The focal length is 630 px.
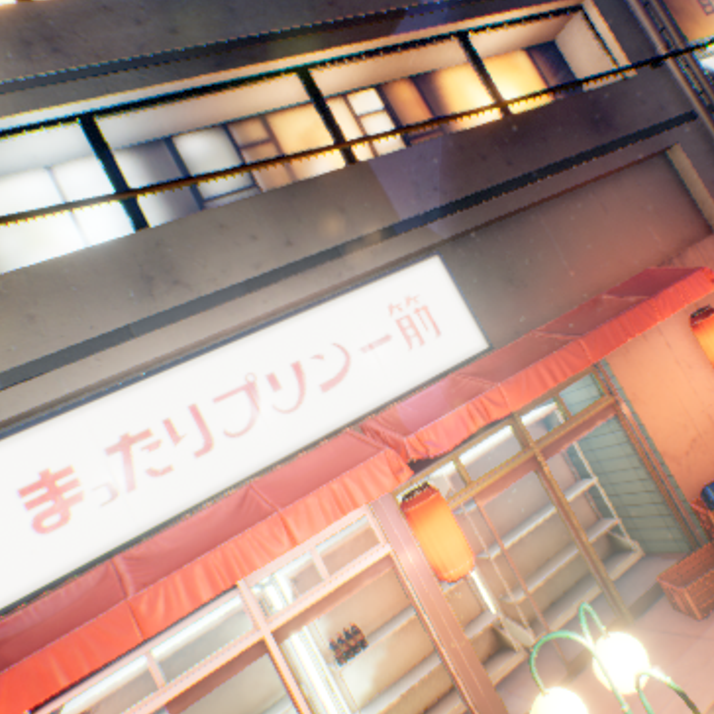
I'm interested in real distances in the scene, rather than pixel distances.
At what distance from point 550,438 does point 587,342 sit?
1487mm

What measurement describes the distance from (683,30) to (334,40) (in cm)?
672

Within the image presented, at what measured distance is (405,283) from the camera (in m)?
8.07

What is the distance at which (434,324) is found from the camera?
316 inches

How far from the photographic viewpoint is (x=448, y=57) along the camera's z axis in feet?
33.2

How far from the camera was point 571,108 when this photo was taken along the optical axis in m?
9.52

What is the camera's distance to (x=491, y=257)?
8.64 m

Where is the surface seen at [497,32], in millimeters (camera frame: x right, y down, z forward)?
(2354, -5379, 10073)

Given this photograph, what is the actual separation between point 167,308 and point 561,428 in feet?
16.6

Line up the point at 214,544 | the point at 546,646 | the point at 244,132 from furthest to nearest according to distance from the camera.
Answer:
the point at 244,132 → the point at 546,646 → the point at 214,544

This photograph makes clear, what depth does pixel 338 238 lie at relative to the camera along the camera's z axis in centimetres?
771

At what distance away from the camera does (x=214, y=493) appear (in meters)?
6.75

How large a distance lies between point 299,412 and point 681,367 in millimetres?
5621

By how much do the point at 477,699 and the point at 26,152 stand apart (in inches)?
315

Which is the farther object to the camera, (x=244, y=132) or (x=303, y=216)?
(x=244, y=132)

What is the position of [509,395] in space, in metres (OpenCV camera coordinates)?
(1.67, 0.41, 6.67)

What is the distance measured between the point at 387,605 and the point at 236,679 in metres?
2.06

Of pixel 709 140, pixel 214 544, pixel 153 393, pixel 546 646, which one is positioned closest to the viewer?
pixel 214 544

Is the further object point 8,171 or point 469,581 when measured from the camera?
point 469,581

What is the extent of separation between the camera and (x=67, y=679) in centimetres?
496

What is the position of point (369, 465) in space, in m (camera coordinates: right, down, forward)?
(0.15, 1.03, 6.04)

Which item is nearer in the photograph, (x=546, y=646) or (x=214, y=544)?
(x=214, y=544)

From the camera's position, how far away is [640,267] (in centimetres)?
942
